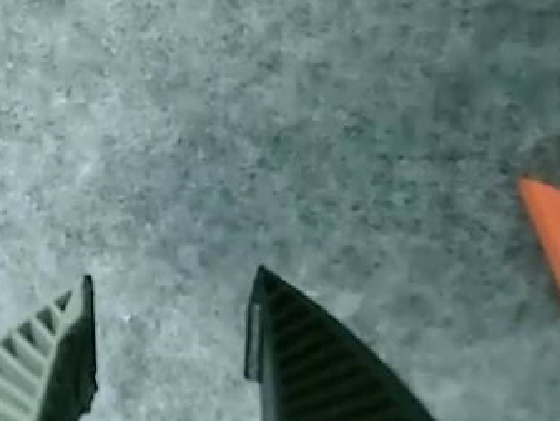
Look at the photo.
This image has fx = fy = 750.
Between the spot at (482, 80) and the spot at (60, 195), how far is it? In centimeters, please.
8.2 centimeters or so.
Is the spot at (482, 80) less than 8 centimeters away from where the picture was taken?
no
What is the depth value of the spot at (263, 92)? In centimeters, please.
Somewhere near 13.9 centimeters.
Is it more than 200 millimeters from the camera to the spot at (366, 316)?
no
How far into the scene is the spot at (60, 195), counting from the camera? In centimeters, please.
Its depth is about 14.3 centimeters.
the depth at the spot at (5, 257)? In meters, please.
Estimated at 0.146 meters.
